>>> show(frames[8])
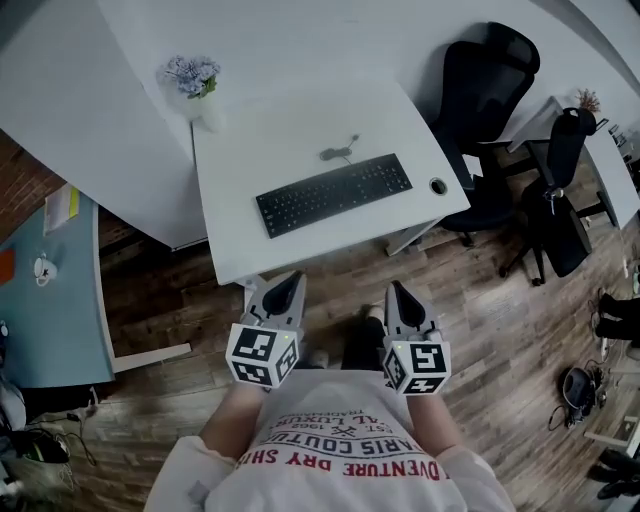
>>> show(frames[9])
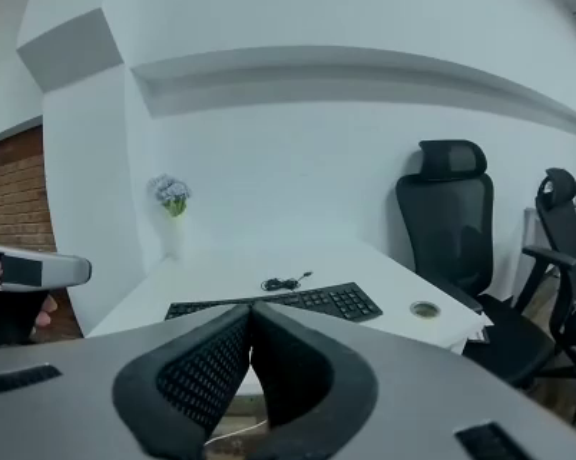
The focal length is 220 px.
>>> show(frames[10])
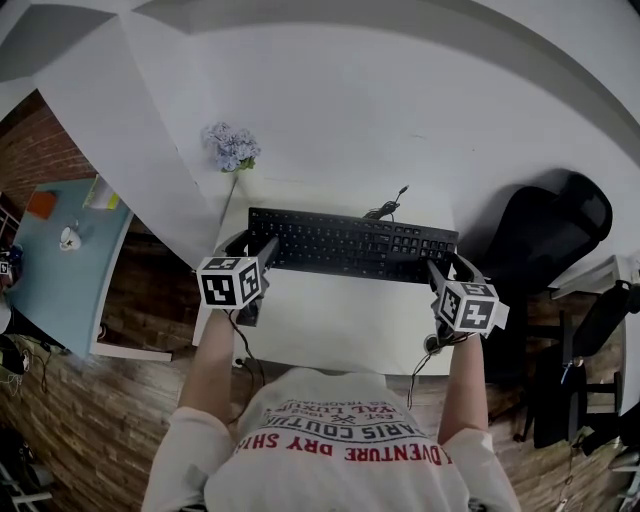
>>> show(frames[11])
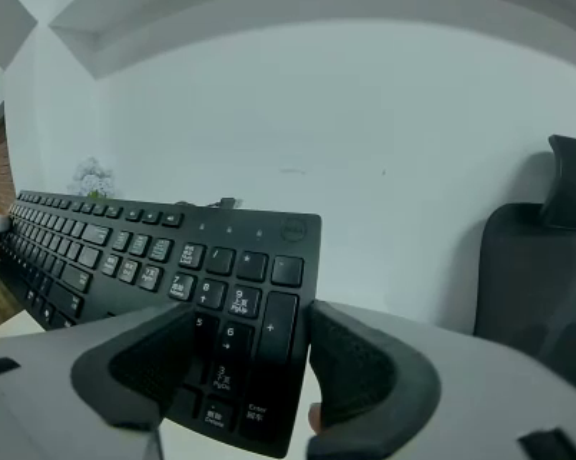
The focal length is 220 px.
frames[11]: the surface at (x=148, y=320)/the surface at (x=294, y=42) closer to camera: The surface at (x=148, y=320).
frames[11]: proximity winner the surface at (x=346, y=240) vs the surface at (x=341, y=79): The surface at (x=341, y=79).
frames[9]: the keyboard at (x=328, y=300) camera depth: 48.4 cm.
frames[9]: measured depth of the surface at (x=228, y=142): 73.6 cm.
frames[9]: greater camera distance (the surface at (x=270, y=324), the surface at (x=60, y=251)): The surface at (x=60, y=251).
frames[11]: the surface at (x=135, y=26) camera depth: 30.7 cm.
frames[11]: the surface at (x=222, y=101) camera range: 36.9 cm.
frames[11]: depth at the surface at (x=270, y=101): 35.8 cm.
